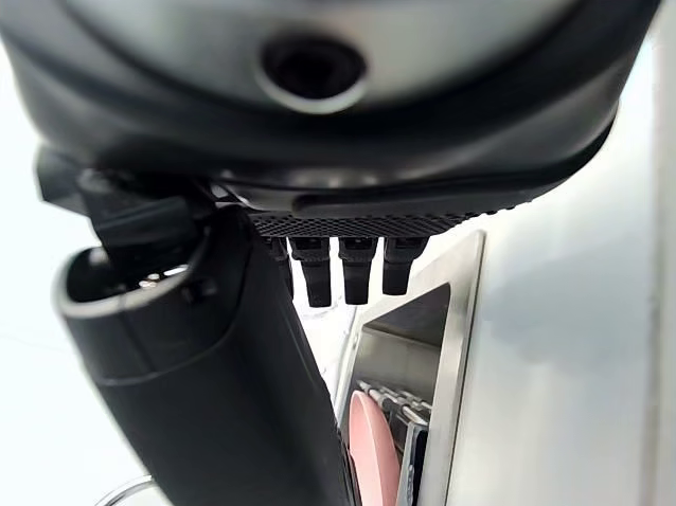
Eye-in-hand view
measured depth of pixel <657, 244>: 2.5 in.
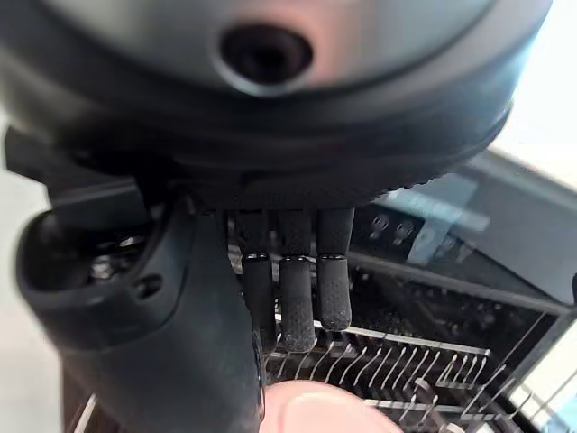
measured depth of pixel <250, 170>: 2.4 in.
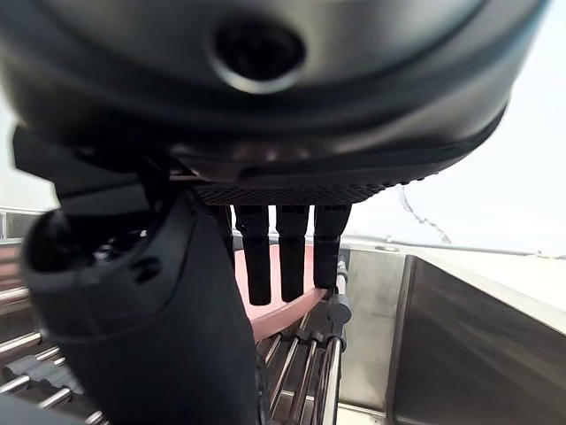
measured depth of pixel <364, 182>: 2.8 in.
